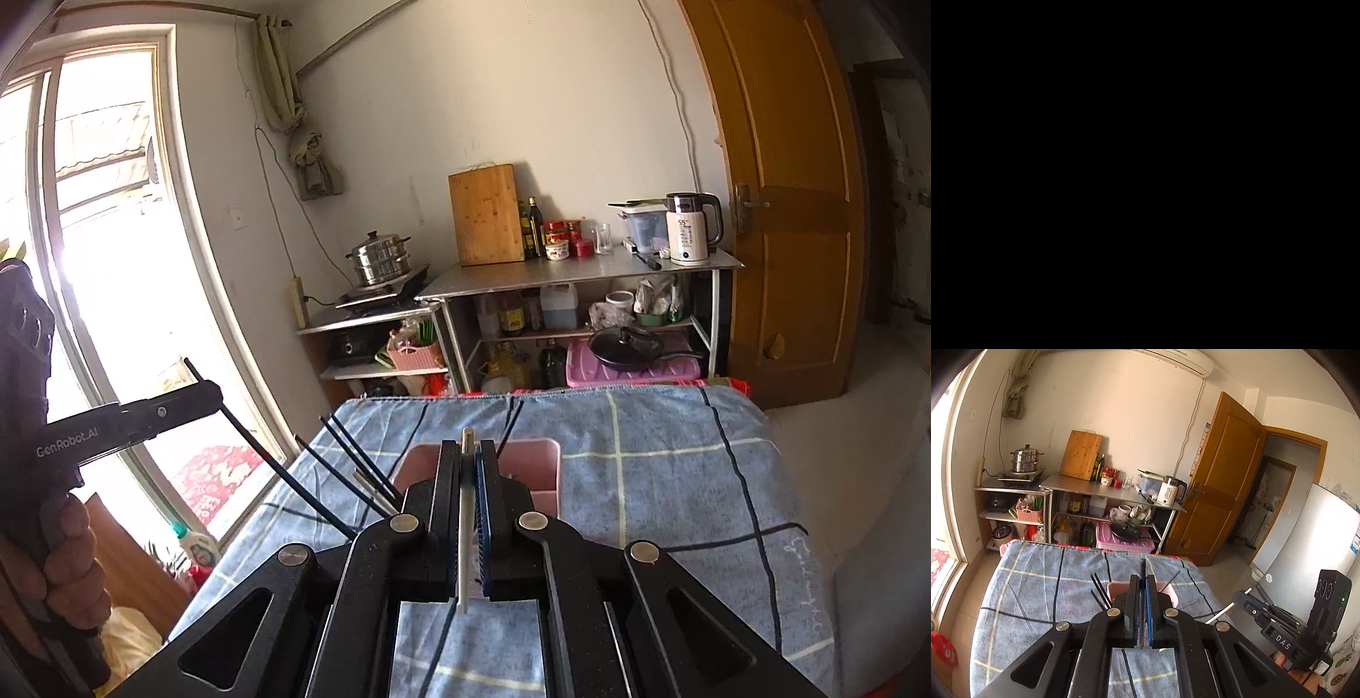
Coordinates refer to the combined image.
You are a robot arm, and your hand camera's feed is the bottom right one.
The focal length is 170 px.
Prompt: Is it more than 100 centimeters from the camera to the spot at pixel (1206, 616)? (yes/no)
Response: no

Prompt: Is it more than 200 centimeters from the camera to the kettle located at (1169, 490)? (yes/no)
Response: no

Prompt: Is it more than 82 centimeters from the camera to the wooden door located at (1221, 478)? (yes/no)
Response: yes

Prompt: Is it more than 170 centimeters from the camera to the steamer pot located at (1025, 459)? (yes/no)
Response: no

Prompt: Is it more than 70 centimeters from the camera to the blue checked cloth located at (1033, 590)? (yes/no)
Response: no

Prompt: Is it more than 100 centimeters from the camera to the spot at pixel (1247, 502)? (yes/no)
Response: yes

